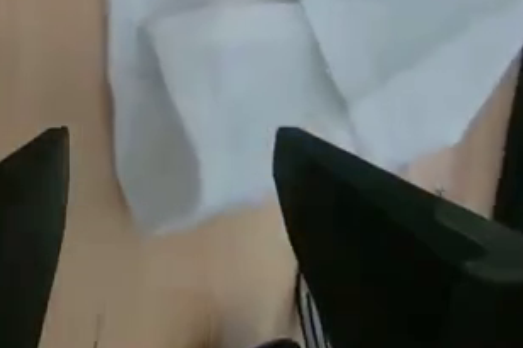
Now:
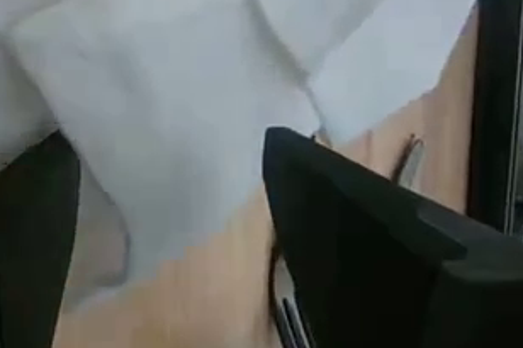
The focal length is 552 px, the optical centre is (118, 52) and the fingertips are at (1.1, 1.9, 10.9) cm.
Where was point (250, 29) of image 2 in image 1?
[315, 62]
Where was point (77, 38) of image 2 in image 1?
[191, 40]
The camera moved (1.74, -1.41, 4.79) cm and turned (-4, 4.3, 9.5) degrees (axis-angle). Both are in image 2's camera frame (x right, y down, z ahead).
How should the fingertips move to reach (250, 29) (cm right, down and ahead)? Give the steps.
Same point in image 1: (315, 62)
Lens distortion: small
Without the rotation = (315, 62) rotated by (4, -4.3, -9.5) degrees = (266, -5)
Parallax in y = -5 - 29 = -34 px
Pixels from centre = -5 - 52 = -57 px
Depth = (focal length · move down - pixels from centre · move ahead) / parallax = (552 · (-1.41) - (-57) · 4.79) / (-34) = (-778.32 - (-273.03)) / (-34) = -505.29 / (-34) = 14.9 cm
Right of the camera = (x - centre x) · depth / focal length = (250 - 118) · 14.9 / 552 = 3.6 cm
Down from the camera = (y - centre y) · depth / focal length = (29 - 52) · 14.9 / 552 = -0.6 cm
From the fingertips = (right, down, depth) - fingertips = (3.6, -0.6, 14.9) - (1.1, 1.9, 10.9) = (2.5, -2.5, 4.0) cm
Would closing now pinch that exact spot? no
